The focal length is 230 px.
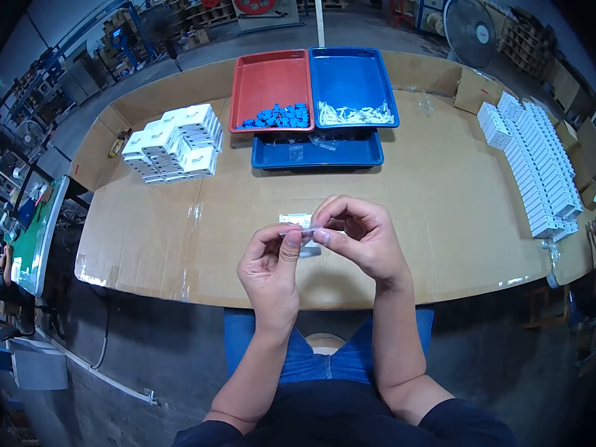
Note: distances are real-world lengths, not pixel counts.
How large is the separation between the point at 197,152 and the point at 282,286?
1.820 ft

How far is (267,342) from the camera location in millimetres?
263

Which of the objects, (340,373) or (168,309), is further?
(168,309)

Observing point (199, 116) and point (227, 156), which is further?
point (227, 156)

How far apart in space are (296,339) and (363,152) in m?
0.53

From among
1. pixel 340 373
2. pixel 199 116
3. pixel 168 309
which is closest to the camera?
pixel 340 373

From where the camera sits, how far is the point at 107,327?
112.3 cm

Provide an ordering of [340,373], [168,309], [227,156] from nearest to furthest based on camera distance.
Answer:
[340,373], [227,156], [168,309]

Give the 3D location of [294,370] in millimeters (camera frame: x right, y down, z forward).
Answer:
(-2, 318, 425)

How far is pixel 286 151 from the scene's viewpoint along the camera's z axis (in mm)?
641

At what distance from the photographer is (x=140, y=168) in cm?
58.0

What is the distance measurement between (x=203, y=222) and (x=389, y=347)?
0.53 meters

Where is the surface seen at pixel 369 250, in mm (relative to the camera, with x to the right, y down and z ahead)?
(77, 29, 238)

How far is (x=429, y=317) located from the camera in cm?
49.4

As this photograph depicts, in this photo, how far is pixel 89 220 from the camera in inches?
24.40

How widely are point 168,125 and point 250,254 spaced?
523 millimetres

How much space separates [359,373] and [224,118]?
867 millimetres

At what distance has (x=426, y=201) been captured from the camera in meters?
0.54

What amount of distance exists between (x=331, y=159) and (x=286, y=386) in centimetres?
56.3

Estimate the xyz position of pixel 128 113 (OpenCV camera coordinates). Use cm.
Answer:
(-77.7, -52.5, 76.5)

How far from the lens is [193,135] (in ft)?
1.95

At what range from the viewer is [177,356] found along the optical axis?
1.07m

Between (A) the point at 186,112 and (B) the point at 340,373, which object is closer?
(B) the point at 340,373
